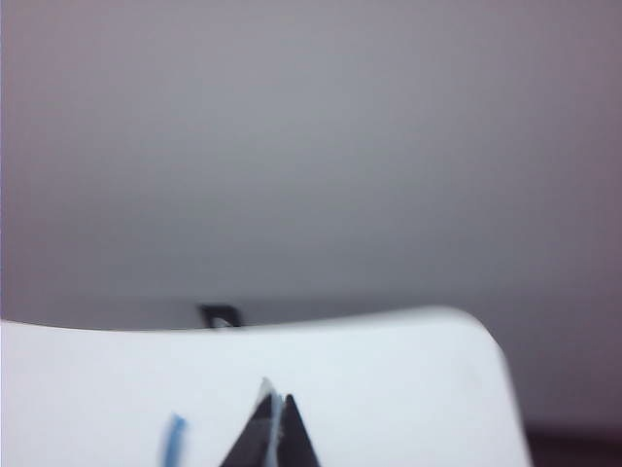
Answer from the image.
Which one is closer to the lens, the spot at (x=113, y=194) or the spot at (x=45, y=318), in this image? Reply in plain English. Of the spot at (x=113, y=194) and the spot at (x=45, y=318), the one in front from the camera's view is the spot at (x=113, y=194).
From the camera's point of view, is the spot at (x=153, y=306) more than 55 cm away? yep
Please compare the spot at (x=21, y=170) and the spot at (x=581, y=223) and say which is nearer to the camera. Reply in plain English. Of the two, the spot at (x=21, y=170) and the spot at (x=581, y=223), the one nearest the camera is the spot at (x=581, y=223).
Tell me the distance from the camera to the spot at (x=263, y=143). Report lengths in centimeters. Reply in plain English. The camera is separated from the spot at (x=263, y=143) by 75.6 cm.
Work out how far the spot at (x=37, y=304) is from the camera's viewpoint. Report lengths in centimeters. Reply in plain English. The range from the camera to the spot at (x=37, y=304) is 109.3 cm.
